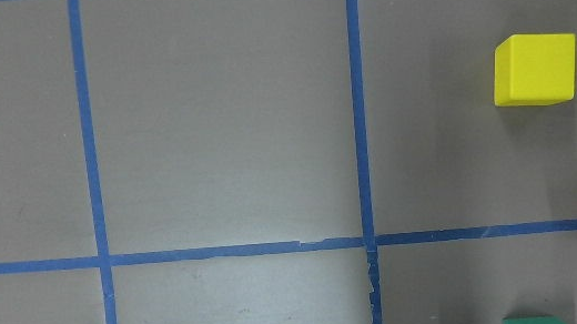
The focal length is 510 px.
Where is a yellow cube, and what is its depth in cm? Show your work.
Position in the image: (534, 69)
Endpoints: (495, 69), (574, 69)
Apparent size = 574 - 495 = 79 px
Actual size ≈ 6.1 cm
Distance from the camera = focal length * actual size / apparent size = 510 * 6.1 / 79 = 39.4 cm
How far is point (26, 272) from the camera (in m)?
0.462
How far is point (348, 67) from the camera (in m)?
0.446
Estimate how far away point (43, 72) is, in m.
0.448
